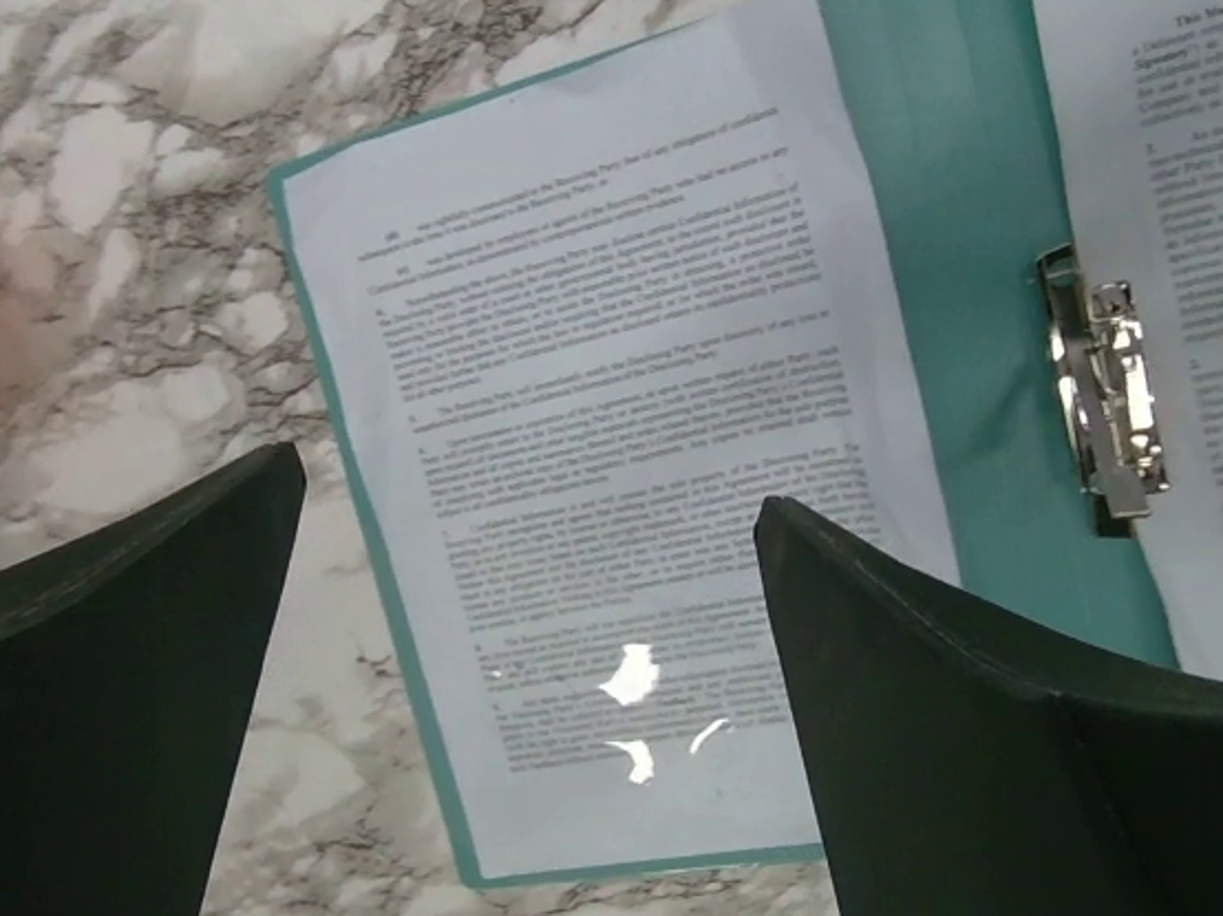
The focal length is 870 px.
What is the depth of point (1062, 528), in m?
0.29
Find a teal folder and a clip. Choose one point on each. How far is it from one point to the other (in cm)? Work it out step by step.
Teal folder: at (930, 27), depth ≈ 27.9 cm
Clip: at (1098, 332), depth ≈ 27.5 cm
Offset in the image plane ≈ 11.2 cm
Depth offset = 27.9 - 27.5 = 0.4 cm
Straight-line distance = √(offset in the image plane² + depth offset²) = √(11.2² + 0.4²) = 11.2 cm
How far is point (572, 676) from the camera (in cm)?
33.6
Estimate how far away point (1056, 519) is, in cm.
28.8
